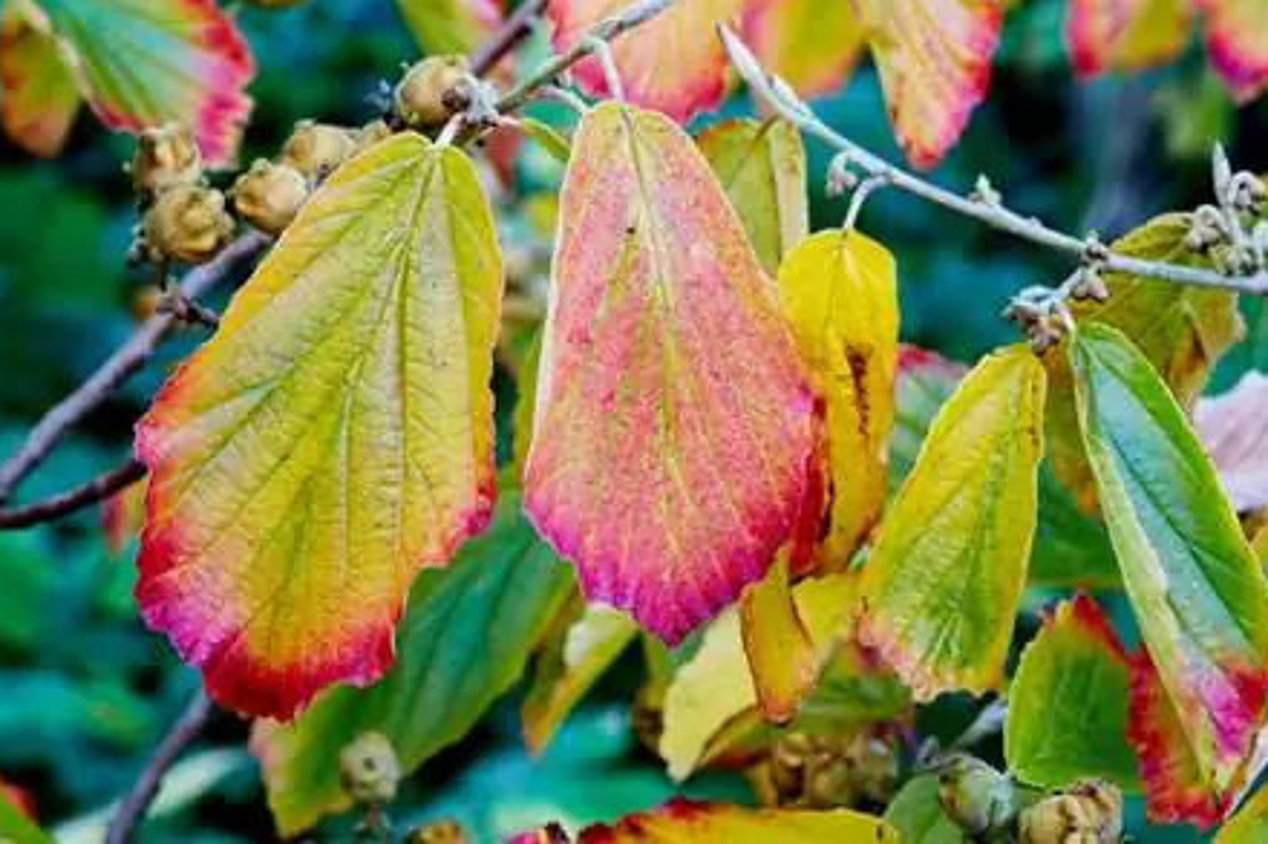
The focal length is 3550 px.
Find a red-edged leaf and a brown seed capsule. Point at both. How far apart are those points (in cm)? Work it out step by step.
Red-edged leaf: pixel (664, 387), depth ~ 46.7 cm
Brown seed capsule: pixel (188, 226), depth ~ 52.5 cm
Gap in the image plane ~ 7.3 cm
Depth gap = 52.5 - 46.7 = 5.8 cm
Distance = sqrt(gap in the image plane**2 + depth gap**2) = sqrt(7.3**2 + 5.8**2) = 9.3 cm
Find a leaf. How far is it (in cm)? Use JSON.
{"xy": [327, 433], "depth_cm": 47.2}
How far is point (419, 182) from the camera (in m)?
0.474
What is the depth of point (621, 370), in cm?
46.4
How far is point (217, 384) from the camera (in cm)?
47.0
